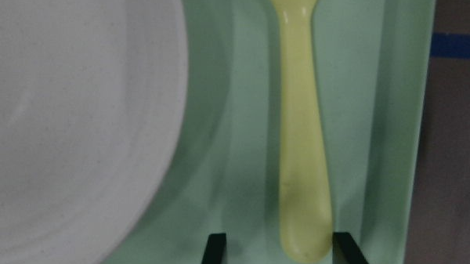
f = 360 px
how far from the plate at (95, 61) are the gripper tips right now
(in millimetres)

Roughly 113mm.

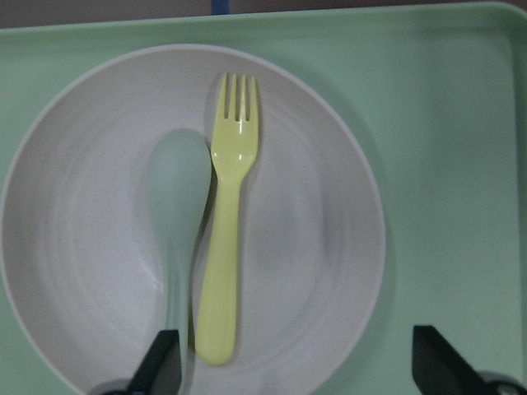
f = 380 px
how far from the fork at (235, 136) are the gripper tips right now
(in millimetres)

Roughly 104mm.

